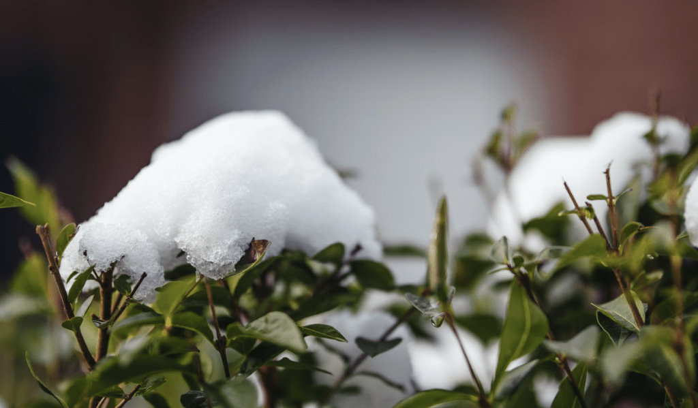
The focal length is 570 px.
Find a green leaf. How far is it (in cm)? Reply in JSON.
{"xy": [439, 254], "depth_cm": 30.2}
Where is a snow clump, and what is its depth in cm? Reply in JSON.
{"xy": [223, 203], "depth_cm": 27.5}
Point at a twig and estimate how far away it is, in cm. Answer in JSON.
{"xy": [63, 292], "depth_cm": 24.9}
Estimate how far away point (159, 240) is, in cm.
28.4
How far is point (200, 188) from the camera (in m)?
0.28
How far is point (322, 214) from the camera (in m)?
0.33
